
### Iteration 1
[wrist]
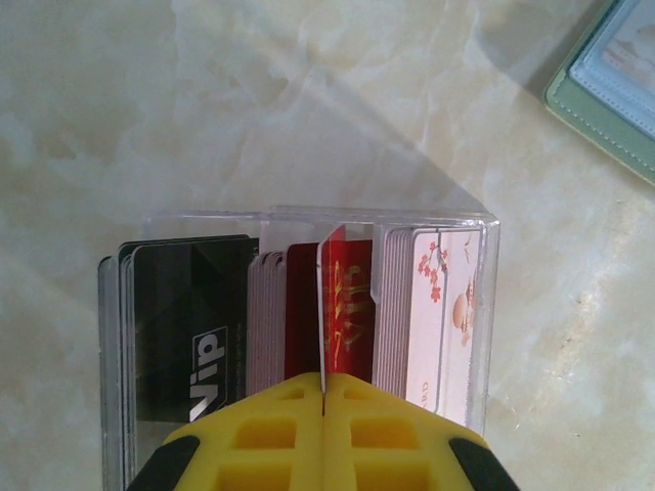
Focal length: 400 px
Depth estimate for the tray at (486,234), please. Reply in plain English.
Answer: The tray at (486,234) is at a depth of 16.3 cm.
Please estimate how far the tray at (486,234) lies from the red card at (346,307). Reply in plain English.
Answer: The vector from the tray at (486,234) to the red card at (346,307) has a length of 8.0 cm.

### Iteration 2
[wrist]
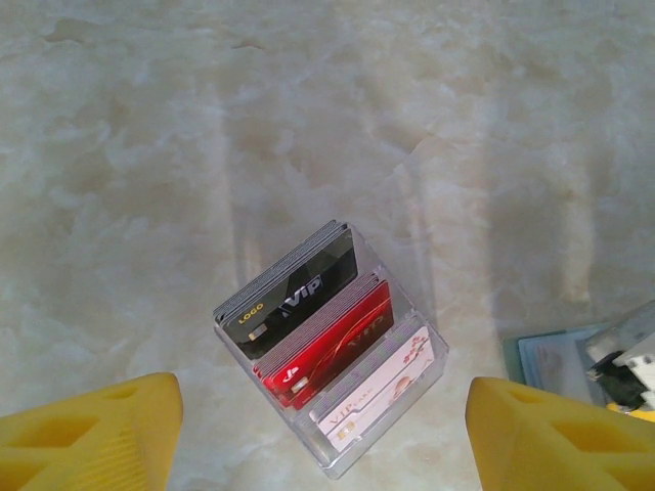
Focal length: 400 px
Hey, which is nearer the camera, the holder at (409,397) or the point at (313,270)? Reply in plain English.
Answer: Between the holder at (409,397) and the point at (313,270), the one that comes first in depth is the point at (313,270).
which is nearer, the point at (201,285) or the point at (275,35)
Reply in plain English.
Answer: Out of the point at (201,285) and the point at (275,35), closest to the camera is the point at (201,285).
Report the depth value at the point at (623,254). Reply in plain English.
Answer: In this image, the depth of the point at (623,254) is roughly 33.0 cm.
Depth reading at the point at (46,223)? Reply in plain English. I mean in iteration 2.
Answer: From where the picture was taken, the point at (46,223) is about 29.3 cm away.
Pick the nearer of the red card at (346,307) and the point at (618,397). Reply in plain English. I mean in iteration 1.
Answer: Measured from the camera, the closer of the red card at (346,307) and the point at (618,397) is the red card at (346,307).

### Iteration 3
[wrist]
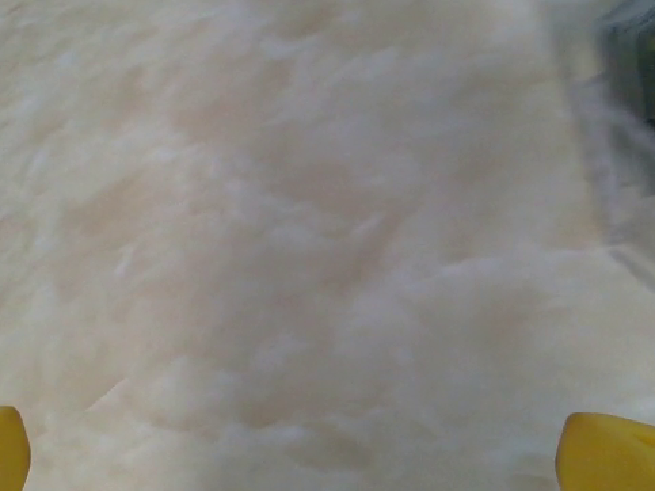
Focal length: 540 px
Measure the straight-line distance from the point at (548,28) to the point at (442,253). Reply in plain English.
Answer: The point at (442,253) lies at a distance from the point at (548,28) of about 11.3 cm.
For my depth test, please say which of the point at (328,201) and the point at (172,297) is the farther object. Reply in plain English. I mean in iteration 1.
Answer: Between the point at (328,201) and the point at (172,297), the object deeper in the scene is the point at (328,201).
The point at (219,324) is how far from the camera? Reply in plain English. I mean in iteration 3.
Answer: From where the picture was taken, the point at (219,324) is about 21.9 cm away.
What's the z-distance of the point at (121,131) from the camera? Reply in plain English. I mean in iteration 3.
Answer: The point at (121,131) sits 29.0 cm from the camera.
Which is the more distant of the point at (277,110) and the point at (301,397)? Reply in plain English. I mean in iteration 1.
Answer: Measured from the camera, the farther of the point at (277,110) and the point at (301,397) is the point at (277,110).
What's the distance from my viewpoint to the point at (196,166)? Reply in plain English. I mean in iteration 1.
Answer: The range from the camera to the point at (196,166) is 17.6 cm.
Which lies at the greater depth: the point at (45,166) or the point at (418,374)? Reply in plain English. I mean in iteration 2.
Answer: Of the point at (45,166) and the point at (418,374), the more distant from the viewpoint is the point at (45,166).
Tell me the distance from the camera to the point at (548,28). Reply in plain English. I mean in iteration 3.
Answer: The distance between the camera and the point at (548,28) comes out to 23.5 cm.
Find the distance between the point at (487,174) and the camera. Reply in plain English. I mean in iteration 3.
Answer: The picture puts the point at (487,174) at a depth of 21.3 cm.
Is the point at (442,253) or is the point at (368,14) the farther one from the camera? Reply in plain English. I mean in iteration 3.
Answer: Comparing how far the point at (442,253) and the point at (368,14) are from the camera, the farther is the point at (368,14).
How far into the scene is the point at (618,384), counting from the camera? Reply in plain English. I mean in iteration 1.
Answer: The point at (618,384) is at a depth of 16.5 cm.
